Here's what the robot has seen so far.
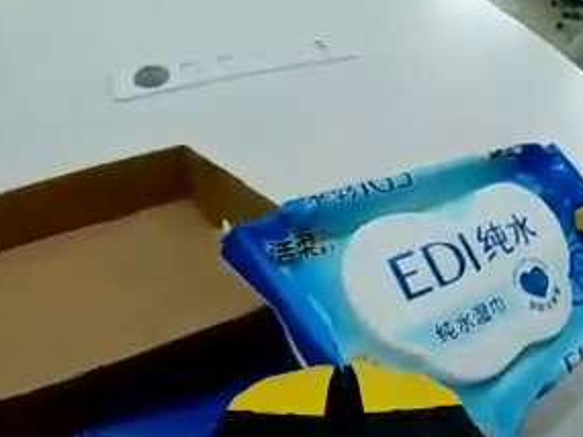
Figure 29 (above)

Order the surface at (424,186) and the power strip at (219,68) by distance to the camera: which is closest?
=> the surface at (424,186)
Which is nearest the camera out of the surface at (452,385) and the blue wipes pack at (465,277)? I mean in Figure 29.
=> the surface at (452,385)
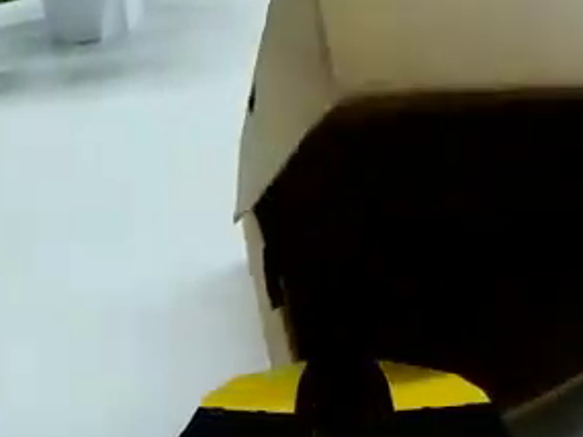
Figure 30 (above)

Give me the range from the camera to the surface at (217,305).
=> approximately 25.9 cm
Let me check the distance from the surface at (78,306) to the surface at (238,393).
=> approximately 19.7 cm
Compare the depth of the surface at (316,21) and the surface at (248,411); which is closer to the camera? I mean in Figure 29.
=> the surface at (248,411)
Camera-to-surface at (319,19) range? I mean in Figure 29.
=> approximately 56.1 cm
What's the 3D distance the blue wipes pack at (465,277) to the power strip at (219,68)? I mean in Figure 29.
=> approximately 38.3 cm
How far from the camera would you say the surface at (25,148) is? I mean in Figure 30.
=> approximately 34.0 cm
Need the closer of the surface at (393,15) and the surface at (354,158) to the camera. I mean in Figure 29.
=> the surface at (354,158)
